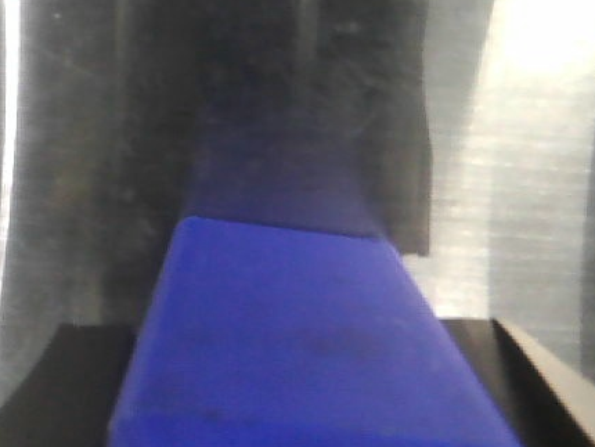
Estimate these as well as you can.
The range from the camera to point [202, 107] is 128 millimeters.
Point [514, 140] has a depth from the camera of 134 millimeters.
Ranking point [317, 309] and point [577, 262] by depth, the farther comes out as point [577, 262].
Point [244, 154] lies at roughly 130 millimeters from the camera.
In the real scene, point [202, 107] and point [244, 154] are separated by 12 millimeters, point to point.
